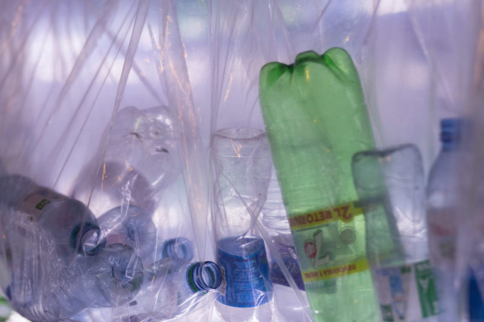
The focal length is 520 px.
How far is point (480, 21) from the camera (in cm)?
41.6
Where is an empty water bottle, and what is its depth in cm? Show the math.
Location: (397, 231)
Opposite edges: (385, 149), (410, 321)
Apparent size = √((410 − 385)² + (321 − 149)²) = 174 px
Actual size ≈ 15.3 cm
Depth = focal length × actual size ÷ apparent size = 520 × 15.3 ÷ 174 = 45.7 cm
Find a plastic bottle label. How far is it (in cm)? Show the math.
Location: (330, 242)
Opposite edges: (319, 280), (340, 204)
Apparent size = √((340 − 319)² + (280 − 204)²) = 79 px
Actual size ≈ 7.5 cm
Depth = focal length × actual size ÷ apparent size = 520 × 7.5 ÷ 79 = 49.4 cm
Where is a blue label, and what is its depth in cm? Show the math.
Location: (243, 271)
Opposite edges: (239, 237), (246, 307)
Apparent size = √((246 − 239)² + (307 − 237)²) = 70 px
Actual size ≈ 7.5 cm
Depth = focal length × actual size ÷ apparent size = 520 × 7.5 ÷ 70 = 55.7 cm
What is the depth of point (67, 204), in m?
0.58
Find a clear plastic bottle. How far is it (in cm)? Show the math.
Location: (132, 162)
Opposite edges: (92, 211), (171, 115)
Apparent size = √((171 − 92)² + (211 − 115)²) = 124 px
Actual size ≈ 15.6 cm
Depth = focal length × actual size ÷ apparent size = 520 × 15.6 ÷ 124 = 65.4 cm
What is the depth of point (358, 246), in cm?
50.2
